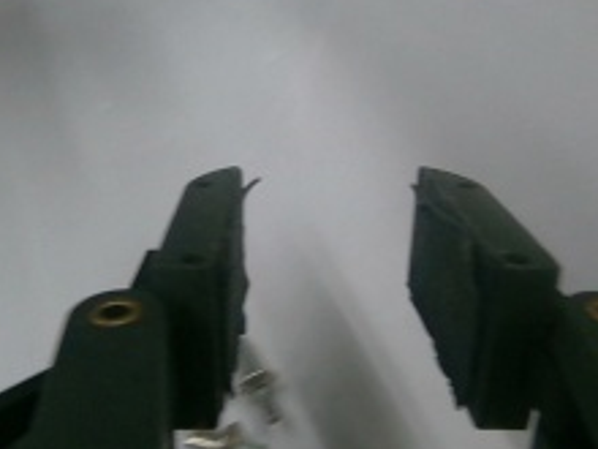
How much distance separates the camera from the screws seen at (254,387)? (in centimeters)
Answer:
around 13.0 centimeters
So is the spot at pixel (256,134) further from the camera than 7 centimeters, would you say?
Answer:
yes
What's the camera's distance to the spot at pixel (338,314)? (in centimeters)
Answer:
around 13.7 centimeters
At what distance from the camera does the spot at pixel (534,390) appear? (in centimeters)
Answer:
around 7.7 centimeters
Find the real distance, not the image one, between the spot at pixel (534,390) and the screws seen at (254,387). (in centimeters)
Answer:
around 6.8 centimeters
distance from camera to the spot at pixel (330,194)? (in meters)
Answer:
around 0.156 meters
